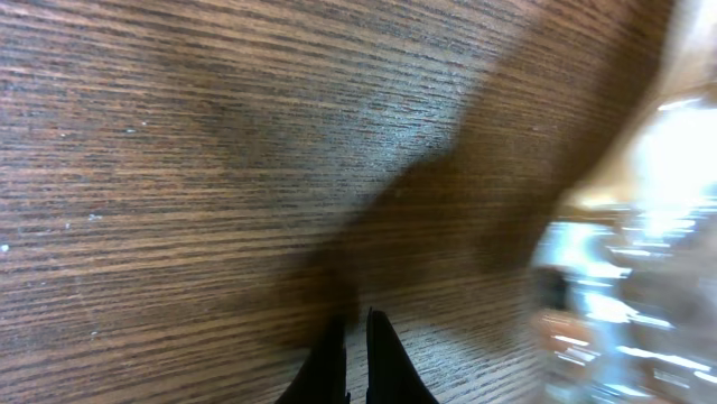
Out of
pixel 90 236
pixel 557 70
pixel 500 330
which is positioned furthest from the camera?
pixel 500 330

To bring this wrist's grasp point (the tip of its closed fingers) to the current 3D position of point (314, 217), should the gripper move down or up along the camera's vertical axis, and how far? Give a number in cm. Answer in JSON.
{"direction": "up", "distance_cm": 3.0}

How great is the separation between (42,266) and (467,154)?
9.9 centimetres

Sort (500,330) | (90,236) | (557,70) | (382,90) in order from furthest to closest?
1. (500,330)
2. (557,70)
3. (382,90)
4. (90,236)

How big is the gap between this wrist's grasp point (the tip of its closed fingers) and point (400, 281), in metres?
0.020

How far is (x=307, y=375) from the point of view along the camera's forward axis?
0.063m

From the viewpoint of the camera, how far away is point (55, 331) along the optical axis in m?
0.065

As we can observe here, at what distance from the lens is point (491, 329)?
0.448 feet

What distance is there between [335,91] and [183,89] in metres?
0.030

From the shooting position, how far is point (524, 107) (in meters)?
0.111

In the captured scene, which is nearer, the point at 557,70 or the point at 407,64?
the point at 407,64

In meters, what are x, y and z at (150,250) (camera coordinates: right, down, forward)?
(-0.040, 0.009, 0.069)

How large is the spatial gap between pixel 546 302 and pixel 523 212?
0.154ft

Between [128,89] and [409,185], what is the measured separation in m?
0.065

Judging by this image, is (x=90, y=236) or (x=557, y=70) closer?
(x=90, y=236)

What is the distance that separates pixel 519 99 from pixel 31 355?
130 mm

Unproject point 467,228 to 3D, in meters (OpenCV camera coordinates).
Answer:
(0.034, 0.008, 0.113)

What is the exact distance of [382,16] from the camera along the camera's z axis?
0.262 feet

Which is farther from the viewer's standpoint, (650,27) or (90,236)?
(650,27)

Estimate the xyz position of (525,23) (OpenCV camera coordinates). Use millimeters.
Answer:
(47, -51, 102)

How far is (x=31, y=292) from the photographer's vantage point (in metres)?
0.062

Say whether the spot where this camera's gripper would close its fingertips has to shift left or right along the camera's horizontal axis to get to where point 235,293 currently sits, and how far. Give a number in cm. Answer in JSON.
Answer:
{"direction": "left", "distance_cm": 2.6}

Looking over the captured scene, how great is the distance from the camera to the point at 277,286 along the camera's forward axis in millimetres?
85

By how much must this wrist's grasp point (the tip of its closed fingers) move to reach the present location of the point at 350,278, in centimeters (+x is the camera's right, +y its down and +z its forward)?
(-0.1, -1.4, 0.0)

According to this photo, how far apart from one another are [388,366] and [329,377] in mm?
11

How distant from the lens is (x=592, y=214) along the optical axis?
138 mm

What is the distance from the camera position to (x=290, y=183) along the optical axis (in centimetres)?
8.0
